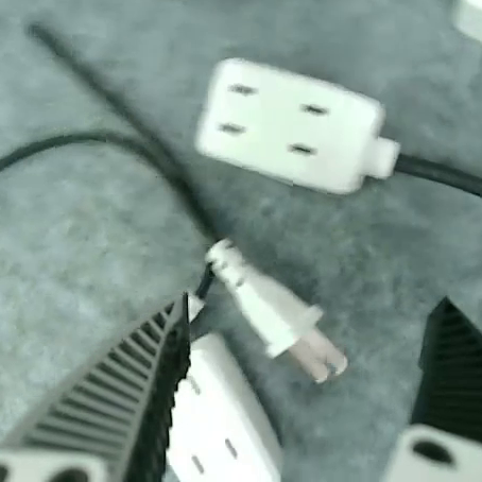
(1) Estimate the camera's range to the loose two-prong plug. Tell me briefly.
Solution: The z-distance from the camera to the loose two-prong plug is 5.5 inches.
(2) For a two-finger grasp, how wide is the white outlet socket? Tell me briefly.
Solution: The width across the white outlet socket works out to 1.2 inches.
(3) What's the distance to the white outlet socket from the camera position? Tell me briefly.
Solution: The white outlet socket is at a depth of 5.5 inches.
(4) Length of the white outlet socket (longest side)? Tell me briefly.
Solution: The maximum extent of the white outlet socket is roughly 2.3 inches.
